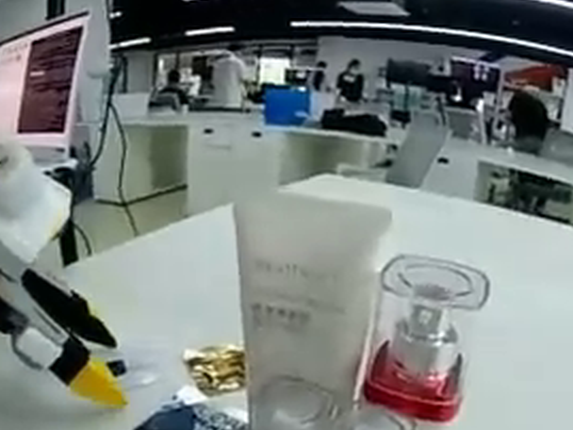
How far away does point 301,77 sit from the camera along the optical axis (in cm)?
548.1

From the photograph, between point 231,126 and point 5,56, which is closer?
point 5,56

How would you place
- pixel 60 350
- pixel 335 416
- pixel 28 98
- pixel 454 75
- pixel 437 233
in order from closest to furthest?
pixel 335 416
pixel 60 350
pixel 28 98
pixel 437 233
pixel 454 75

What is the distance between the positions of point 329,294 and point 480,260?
0.59 metres

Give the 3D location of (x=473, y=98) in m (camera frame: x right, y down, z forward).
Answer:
(2.062, -1.408, 4.711)

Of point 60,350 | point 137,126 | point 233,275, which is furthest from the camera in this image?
point 137,126

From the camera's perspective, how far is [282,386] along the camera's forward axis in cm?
15.9

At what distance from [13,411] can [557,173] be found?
2843 millimetres

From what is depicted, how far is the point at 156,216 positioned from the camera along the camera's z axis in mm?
3318

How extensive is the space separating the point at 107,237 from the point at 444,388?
3051mm

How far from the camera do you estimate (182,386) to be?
13.31 inches

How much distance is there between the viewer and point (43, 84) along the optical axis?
0.65 metres

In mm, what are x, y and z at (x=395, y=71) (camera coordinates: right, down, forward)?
(1230, -1740, 5038)

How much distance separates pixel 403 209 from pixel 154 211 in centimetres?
280.0

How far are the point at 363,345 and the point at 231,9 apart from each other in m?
5.91

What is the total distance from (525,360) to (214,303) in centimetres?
33.7

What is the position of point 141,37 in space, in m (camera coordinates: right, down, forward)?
(-1.837, -2.393, 5.357)

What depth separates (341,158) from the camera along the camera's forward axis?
3105mm

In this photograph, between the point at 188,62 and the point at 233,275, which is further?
the point at 188,62

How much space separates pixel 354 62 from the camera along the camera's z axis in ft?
17.39

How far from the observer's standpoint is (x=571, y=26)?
4258 millimetres

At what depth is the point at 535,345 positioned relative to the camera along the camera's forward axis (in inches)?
16.39

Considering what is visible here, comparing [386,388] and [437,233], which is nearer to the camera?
[386,388]
